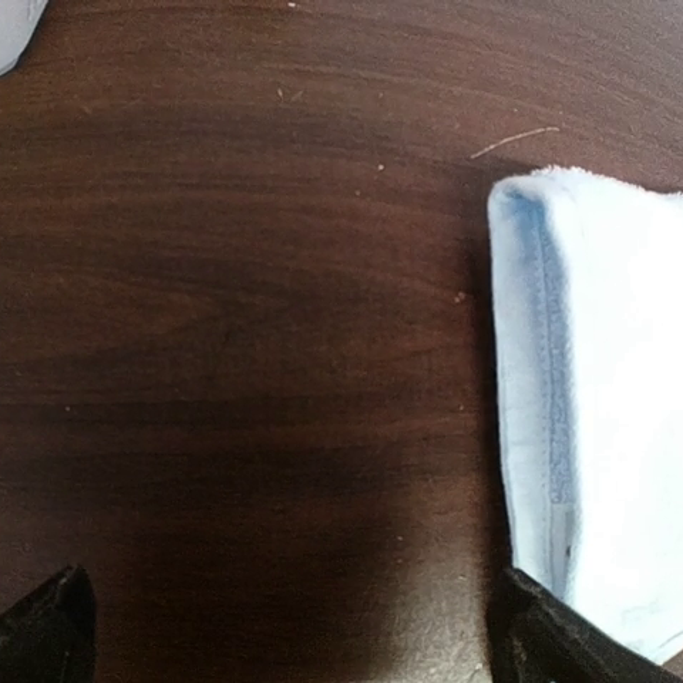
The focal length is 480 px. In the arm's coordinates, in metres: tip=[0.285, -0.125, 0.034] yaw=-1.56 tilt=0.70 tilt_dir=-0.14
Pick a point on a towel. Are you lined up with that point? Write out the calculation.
Towel: pixel (611, 269)
Going straight down, the gripper lands at: (280, 581)
Offset right in the picture ≈ 0.097 m
Offset up in the picture ≈ 0.084 m
Picture right, in the arm's axes = (cos(yaw), sin(yaw)) = (cos(-1.56), sin(-1.56)) = (0.011, -1.000)
Picture up, in the arm's axes = (-sin(yaw), cos(yaw)) = (1.000, 0.011)
Move = offset right × picture right + offset up × picture up = 0.097 × (0.011, -1.000) + 0.084 × (1.000, 0.011) = (0.085, -0.096) m
Goal = tip + move = (0.285, -0.125) + (0.085, -0.096) = (0.370, -0.221) m
Distance to move = √(0.085² + (-0.096)²) = 0.128 m
Lined up (within 0.02 m)? 0.128 ≥ 0.02, so no
